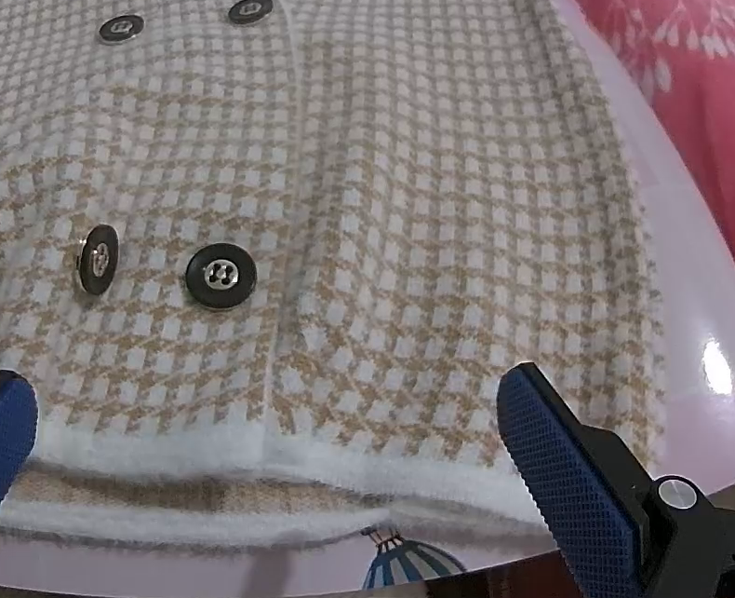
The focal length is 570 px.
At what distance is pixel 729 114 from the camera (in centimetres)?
28.0

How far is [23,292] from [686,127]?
35.3 cm

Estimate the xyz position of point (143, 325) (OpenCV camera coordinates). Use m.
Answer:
(-0.082, 0.011, 0.200)

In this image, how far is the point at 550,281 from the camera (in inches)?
9.13

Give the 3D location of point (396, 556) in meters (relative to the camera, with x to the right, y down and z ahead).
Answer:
(0.013, 0.089, 0.184)

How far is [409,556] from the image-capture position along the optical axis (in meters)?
0.18

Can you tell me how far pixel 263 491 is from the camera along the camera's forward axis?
0.613ft

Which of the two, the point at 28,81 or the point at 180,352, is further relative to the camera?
the point at 28,81

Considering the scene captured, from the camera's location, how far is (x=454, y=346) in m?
0.21

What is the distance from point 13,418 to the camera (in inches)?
3.54

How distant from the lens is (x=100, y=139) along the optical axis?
0.21 m

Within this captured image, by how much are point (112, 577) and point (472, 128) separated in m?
0.25

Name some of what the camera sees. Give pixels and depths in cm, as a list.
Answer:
- beige-and-white checked coat [236, 147]: 23.9 cm
- pale lilac board [711, 278]: 23.7 cm

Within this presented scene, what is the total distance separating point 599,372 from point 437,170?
114 millimetres

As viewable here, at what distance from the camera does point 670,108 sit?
30.7cm

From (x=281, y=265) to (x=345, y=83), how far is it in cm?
11.1

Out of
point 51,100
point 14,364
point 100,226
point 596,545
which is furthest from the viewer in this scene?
point 51,100

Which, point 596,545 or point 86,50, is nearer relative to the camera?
point 596,545
